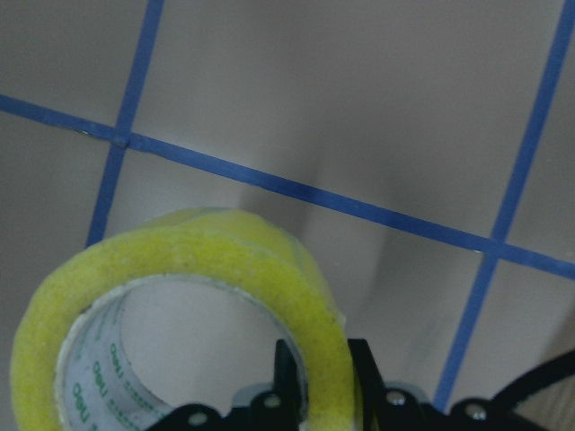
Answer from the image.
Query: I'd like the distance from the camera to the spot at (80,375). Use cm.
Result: 14.3 cm
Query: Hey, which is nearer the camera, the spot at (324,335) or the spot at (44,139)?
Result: The spot at (324,335)
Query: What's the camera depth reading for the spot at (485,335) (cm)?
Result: 26.4 cm
